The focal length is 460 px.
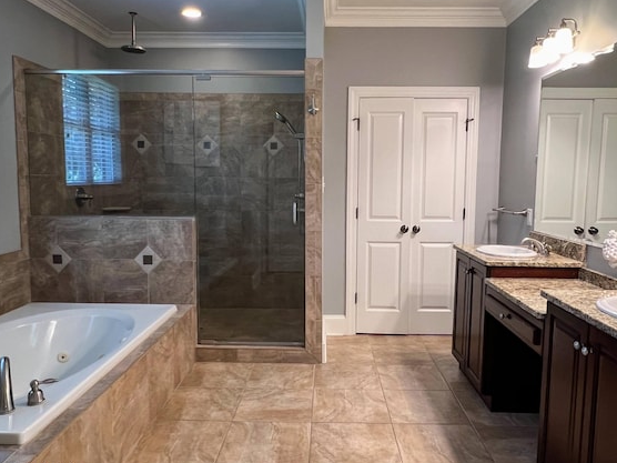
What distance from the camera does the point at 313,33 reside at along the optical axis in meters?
3.16

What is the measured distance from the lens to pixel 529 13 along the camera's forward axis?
10.7 feet

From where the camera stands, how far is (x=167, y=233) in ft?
11.1

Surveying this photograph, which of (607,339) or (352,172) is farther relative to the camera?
(352,172)

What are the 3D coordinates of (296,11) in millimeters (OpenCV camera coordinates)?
(-93, -1771, 3722)

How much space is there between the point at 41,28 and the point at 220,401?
296 cm

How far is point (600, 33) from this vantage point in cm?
248

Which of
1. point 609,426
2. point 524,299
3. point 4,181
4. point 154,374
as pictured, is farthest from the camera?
point 4,181

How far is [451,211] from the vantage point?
3874 millimetres

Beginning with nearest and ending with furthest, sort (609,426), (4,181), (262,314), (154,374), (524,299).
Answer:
1. (609,426)
2. (524,299)
3. (154,374)
4. (4,181)
5. (262,314)

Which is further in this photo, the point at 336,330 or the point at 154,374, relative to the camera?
the point at 336,330

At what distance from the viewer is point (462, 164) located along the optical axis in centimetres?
383

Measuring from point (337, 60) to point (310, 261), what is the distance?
1694 millimetres

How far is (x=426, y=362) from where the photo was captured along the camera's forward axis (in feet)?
11.2

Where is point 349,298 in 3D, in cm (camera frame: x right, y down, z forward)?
(35, 57, 397)

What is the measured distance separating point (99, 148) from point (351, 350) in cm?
258

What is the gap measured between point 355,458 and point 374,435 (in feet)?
0.75

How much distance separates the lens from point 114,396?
2.11 metres

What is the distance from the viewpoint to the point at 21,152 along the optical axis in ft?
10.7

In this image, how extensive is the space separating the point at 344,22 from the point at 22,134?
2544 mm

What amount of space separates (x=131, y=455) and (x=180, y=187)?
2063 millimetres

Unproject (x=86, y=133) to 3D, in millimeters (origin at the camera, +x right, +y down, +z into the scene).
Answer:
(-1766, -776, 3702)

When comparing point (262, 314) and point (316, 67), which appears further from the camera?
point (262, 314)
